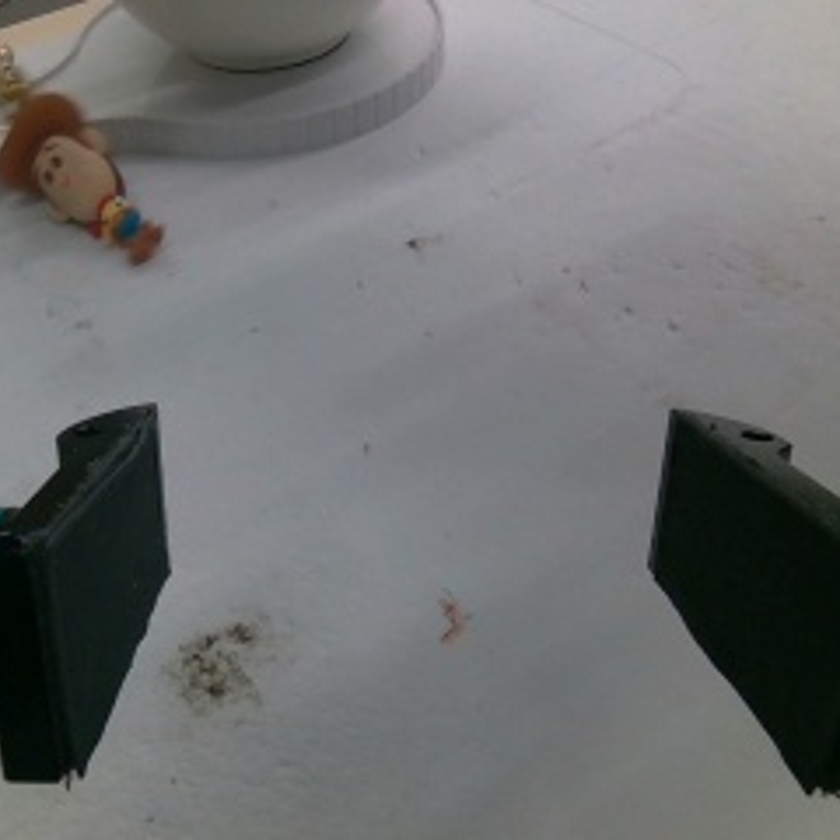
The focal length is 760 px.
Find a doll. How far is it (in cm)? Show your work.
Pixel: (54, 166)
Edges: (61, 218), (108, 148)
Apparent size = √((108 − 61)² + (218 − 148)²) = 84 px
Real size ≈ 3.1 cm
Depth = focal length × real size / apparent size = 760 × 3.1 / 84 = 28.0 cm
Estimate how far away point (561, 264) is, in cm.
25.8
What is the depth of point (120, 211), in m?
0.272
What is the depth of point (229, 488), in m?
0.206
